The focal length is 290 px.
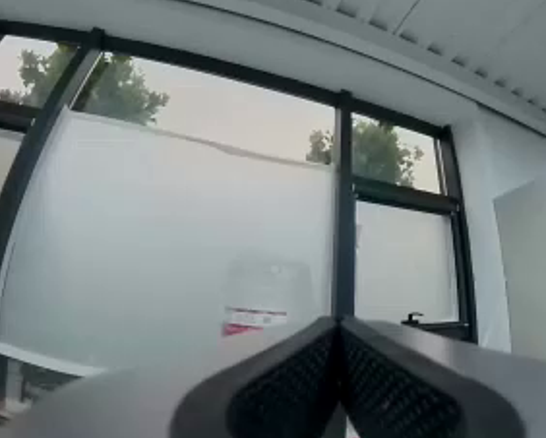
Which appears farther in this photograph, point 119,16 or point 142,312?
point 119,16

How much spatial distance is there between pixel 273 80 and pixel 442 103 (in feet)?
4.032

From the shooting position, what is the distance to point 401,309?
1.525 meters

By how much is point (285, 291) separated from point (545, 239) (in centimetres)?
138.4

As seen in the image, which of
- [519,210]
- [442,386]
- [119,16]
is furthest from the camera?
[119,16]

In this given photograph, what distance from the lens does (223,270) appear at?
1433mm

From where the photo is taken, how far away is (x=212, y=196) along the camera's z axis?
1.518m

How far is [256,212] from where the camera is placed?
5.044ft

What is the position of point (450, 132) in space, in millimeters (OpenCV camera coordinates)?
(1370, -657, 1924)

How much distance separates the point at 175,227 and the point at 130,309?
430 millimetres

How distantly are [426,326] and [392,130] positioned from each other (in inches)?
53.29

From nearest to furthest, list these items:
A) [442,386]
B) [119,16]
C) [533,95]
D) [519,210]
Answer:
[442,386] → [519,210] → [119,16] → [533,95]

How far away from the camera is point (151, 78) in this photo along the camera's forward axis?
165.8 centimetres

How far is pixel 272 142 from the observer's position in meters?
1.688

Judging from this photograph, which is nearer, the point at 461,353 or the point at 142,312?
the point at 461,353

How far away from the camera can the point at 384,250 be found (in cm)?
159.4

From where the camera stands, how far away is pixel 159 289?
1360 millimetres

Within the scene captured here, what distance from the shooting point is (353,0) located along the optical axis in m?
1.406

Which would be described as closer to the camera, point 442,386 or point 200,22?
point 442,386

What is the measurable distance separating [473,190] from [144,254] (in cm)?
199.1

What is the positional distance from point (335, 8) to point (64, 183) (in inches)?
71.65

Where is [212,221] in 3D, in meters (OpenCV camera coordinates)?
(-0.306, 0.017, 1.483)

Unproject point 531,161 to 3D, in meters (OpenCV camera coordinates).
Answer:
(2.039, -0.405, 1.724)
